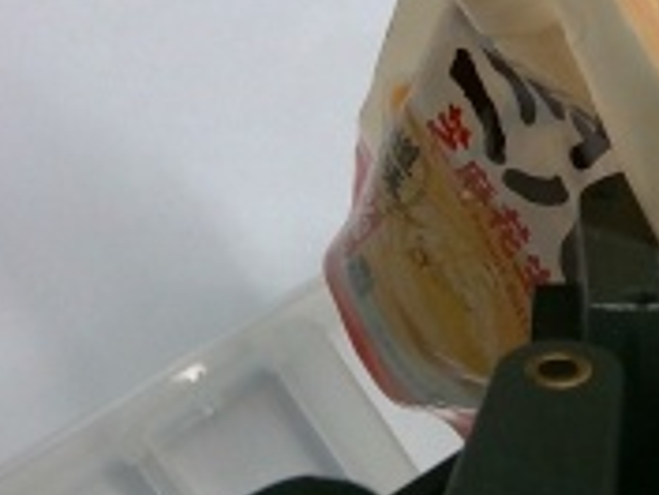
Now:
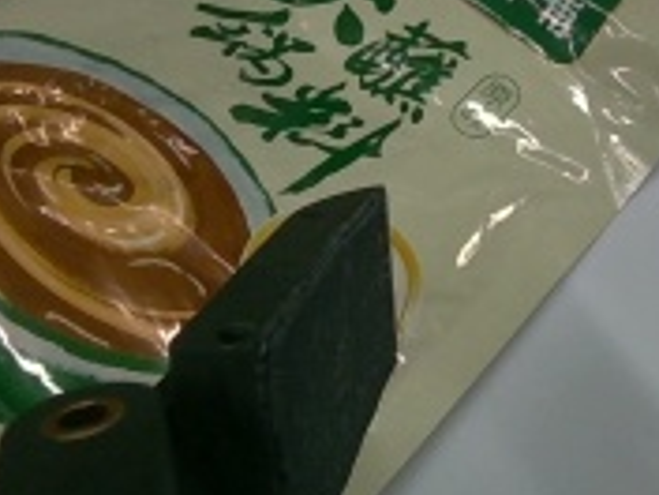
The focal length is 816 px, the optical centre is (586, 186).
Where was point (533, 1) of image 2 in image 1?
out of view
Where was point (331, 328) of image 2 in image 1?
on the gripper
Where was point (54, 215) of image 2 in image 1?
out of view
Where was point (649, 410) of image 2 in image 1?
out of view
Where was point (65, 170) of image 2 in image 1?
out of view
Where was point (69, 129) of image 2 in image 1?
out of view
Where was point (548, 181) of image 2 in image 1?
out of view
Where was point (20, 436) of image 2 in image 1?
on the gripper
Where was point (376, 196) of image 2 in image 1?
on the gripper
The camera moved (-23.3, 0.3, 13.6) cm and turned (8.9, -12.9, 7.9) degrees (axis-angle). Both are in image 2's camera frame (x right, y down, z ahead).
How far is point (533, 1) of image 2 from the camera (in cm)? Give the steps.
In image 1: out of view, so can't triangulate
Depth by eye ≈ 17.9 cm
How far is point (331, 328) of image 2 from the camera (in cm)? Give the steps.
In image 1: it moves with the camera, so can't triangulate
Depth by eye ≈ 7.8 cm
